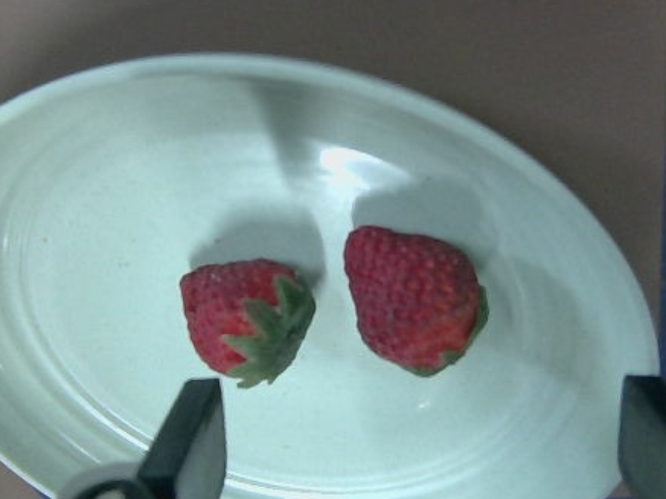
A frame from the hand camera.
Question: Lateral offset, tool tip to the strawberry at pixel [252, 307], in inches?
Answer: 1.6 inches left.

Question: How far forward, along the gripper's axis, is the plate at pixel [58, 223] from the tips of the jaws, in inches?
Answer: 1.1 inches.

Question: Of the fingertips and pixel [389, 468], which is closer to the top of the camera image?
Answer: The fingertips.

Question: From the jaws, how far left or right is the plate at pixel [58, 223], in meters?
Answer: 0.091 meters left.

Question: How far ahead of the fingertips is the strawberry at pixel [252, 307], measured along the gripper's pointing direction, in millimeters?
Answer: 13 millimeters.

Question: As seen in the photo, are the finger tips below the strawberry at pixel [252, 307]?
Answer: Yes.

